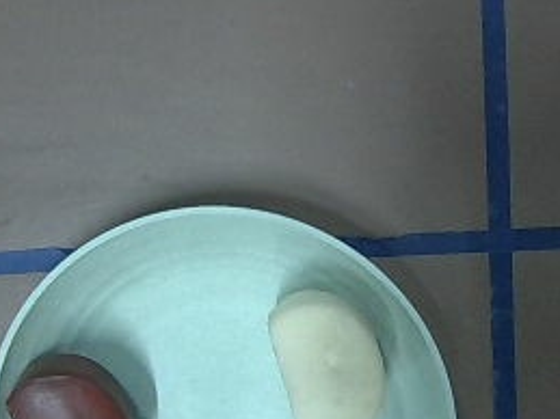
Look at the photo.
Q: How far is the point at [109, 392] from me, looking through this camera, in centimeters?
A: The camera is 42.3 centimeters from the point at [109, 392].
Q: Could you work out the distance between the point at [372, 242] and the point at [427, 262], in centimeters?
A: ~2.5 centimeters
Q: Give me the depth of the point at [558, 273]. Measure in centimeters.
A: It's about 43.5 centimeters away.
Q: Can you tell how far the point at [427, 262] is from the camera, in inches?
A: Somewhere near 17.3 inches.
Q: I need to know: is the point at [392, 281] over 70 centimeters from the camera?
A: nope
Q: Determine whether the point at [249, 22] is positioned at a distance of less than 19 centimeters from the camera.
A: nope
